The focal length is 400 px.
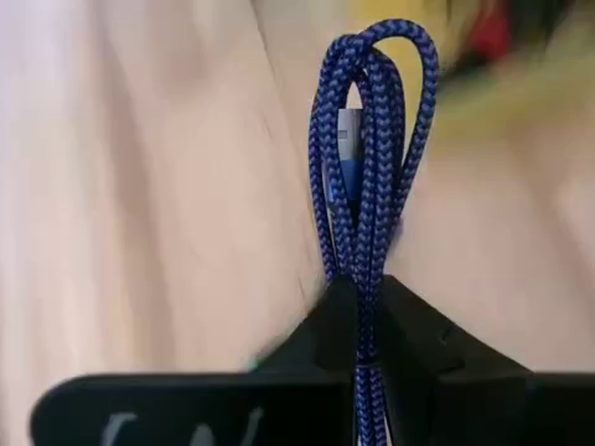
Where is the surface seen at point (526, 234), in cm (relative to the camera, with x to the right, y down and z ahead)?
(12.6, 0.6, 21.0)

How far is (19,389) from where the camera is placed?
289 mm

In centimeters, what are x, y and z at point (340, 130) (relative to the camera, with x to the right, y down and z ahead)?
(1.1, -2.4, 10.2)

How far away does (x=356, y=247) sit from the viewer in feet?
0.335

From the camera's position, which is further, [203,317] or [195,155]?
[195,155]

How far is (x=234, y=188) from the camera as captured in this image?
0.271 metres

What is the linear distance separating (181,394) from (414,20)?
0.279 metres

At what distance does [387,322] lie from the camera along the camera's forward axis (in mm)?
81

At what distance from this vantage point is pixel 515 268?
0.683 ft

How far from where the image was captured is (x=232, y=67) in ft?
0.962

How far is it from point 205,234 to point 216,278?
3.0 centimetres

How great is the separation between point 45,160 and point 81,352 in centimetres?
15.3

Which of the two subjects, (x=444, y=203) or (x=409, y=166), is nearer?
(x=409, y=166)

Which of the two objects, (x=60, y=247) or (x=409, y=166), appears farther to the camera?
(x=60, y=247)

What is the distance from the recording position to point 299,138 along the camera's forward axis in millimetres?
263

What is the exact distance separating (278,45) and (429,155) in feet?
0.443

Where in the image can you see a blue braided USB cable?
[365, 149]

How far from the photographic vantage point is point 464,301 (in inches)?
8.37
